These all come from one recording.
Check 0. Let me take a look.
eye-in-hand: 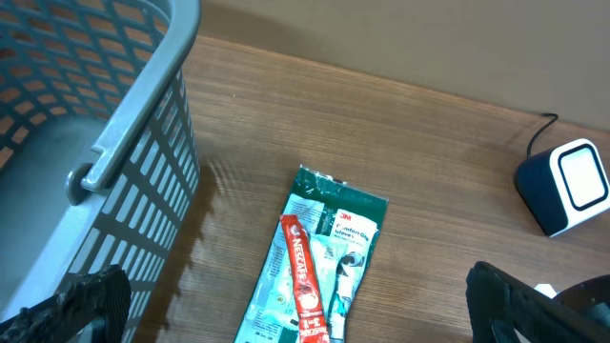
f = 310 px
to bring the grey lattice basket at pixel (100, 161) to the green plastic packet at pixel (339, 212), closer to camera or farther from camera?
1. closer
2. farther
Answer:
2. farther
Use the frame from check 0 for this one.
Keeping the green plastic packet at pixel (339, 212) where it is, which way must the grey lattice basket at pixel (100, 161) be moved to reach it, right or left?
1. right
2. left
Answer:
1. right
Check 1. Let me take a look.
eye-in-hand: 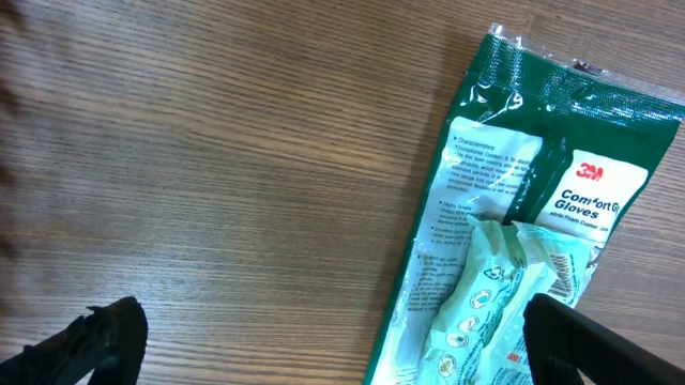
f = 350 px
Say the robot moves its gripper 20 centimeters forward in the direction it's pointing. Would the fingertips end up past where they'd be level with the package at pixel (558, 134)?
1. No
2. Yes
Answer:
2. Yes
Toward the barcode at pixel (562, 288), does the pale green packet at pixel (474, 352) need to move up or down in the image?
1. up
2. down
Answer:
1. up
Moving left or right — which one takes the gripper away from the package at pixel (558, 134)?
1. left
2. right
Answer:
1. left
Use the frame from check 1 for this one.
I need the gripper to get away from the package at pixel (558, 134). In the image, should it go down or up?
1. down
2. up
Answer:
1. down
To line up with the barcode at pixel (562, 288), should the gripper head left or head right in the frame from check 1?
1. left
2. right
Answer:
2. right
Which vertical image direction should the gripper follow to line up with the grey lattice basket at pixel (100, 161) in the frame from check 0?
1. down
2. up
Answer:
2. up
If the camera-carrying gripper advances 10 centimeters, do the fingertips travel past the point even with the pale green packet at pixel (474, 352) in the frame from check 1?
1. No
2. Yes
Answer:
2. Yes
